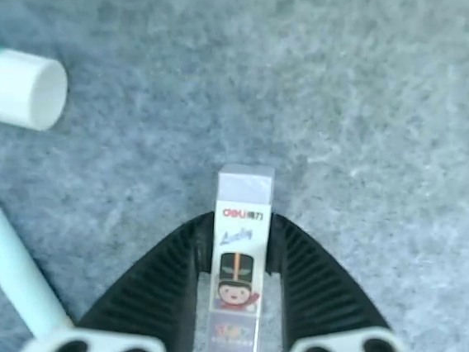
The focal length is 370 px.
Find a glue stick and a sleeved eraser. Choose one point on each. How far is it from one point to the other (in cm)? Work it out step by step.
Glue stick: at (24, 88), depth ≈ 10.1 cm
Sleeved eraser: at (243, 195), depth ≈ 10.7 cm
Difference across the image ≈ 6.6 cm
Depth difference = 10.7 − 10.1 = 0.6 cm
Total distance = √(difference across the image² + depth difference²) = √(6.6² + 0.6²) = 6.6 cm
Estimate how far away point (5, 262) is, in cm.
12.8
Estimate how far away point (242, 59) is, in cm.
11.2
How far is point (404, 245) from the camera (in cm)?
13.4
